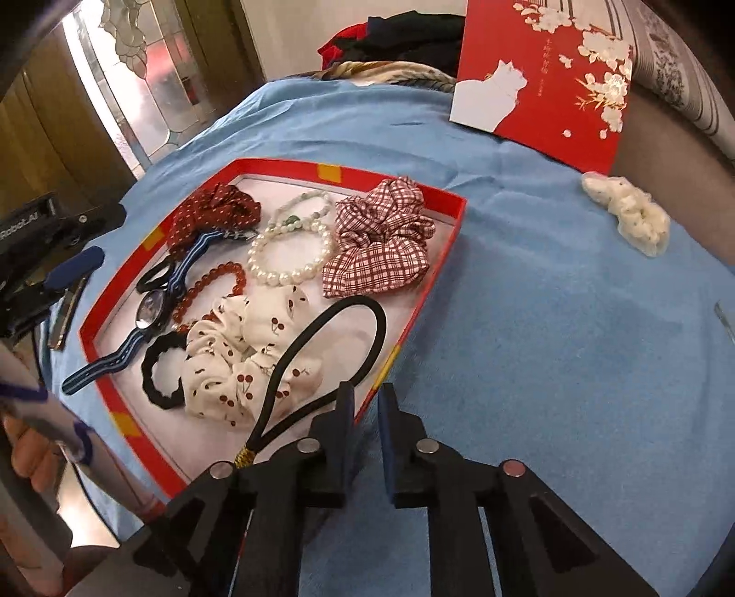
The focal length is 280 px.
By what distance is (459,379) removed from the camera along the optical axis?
0.499ft

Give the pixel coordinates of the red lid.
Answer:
(547,78)

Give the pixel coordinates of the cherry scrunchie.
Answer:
(244,354)

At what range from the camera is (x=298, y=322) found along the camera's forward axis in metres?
0.15

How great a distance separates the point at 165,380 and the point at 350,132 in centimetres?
35.2

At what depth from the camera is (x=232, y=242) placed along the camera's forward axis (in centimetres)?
22.0

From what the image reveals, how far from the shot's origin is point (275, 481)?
0.06 meters

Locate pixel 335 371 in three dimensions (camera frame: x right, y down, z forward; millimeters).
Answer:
(-15, 30, 155)

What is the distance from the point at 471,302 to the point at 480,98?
306 millimetres

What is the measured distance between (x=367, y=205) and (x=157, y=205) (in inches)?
12.91

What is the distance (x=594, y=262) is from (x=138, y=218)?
21.34 inches

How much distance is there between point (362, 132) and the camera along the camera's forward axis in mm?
313

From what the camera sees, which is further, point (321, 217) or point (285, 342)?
point (321, 217)

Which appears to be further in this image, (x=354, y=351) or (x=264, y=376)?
(x=354, y=351)

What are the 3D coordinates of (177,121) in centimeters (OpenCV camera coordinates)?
(-59.6, -62.6, 59.3)

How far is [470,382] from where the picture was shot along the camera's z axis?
150 mm

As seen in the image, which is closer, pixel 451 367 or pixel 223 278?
pixel 451 367

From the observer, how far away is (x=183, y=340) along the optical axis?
0.17 meters

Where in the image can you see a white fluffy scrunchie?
(630, 214)

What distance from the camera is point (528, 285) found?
0.17 meters
